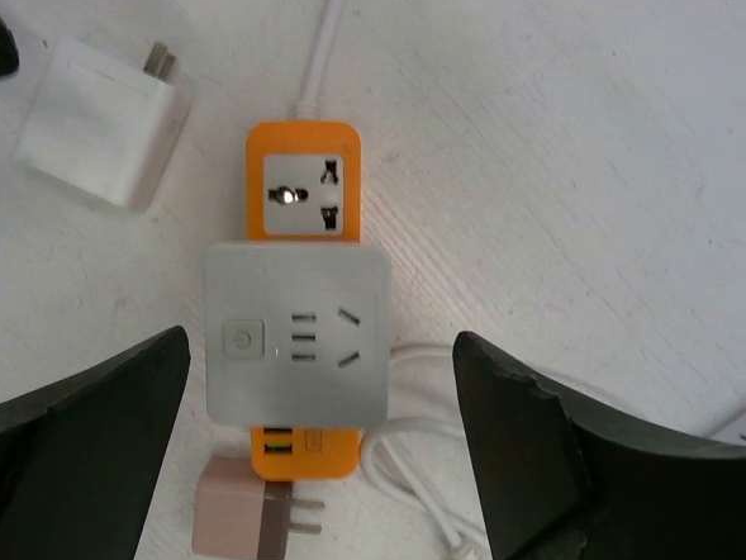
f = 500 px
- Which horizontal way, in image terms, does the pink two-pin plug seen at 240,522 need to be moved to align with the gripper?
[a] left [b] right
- b
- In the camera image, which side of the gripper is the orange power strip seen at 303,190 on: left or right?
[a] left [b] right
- a
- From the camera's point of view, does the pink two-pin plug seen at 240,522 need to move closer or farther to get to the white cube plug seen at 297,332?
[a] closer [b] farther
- a
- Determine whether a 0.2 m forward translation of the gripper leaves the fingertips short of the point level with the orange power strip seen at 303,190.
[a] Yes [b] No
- b
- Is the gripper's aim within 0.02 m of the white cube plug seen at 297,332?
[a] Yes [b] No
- a
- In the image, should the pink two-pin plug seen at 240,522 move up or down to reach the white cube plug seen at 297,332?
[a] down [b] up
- b
